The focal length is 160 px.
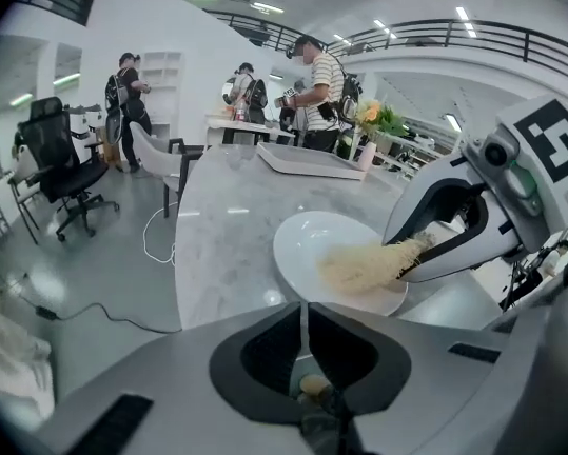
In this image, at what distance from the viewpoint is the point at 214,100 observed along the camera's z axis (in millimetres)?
2338

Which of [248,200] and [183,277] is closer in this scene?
[183,277]

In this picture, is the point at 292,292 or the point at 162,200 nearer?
the point at 292,292

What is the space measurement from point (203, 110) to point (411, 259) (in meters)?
3.47

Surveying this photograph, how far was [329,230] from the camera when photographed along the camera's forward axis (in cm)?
19.7

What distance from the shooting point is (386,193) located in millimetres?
409

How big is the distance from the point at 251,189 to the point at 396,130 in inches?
23.56

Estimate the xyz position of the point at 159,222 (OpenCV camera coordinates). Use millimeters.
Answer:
(-1037, -37, 1175)

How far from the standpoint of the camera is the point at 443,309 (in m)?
0.12

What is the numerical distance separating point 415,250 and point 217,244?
17.6 centimetres

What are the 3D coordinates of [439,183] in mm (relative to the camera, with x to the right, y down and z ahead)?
(124, -36, 90)

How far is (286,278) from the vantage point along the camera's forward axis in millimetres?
132

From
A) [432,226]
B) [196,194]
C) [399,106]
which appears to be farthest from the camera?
[399,106]

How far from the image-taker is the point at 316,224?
19.7 cm

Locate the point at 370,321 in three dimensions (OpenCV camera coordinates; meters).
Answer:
(0.042, 0.048, 0.066)

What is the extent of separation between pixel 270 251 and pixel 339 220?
10.8cm

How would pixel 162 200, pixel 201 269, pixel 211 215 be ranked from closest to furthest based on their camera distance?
pixel 201 269 < pixel 211 215 < pixel 162 200

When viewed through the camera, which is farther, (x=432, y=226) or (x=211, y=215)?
(x=432, y=226)

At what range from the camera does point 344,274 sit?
0.12 metres

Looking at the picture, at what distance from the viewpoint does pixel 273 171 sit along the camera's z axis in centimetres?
35.6

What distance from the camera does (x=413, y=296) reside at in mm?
135

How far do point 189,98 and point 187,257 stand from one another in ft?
11.09

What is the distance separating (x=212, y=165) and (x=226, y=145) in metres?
0.22
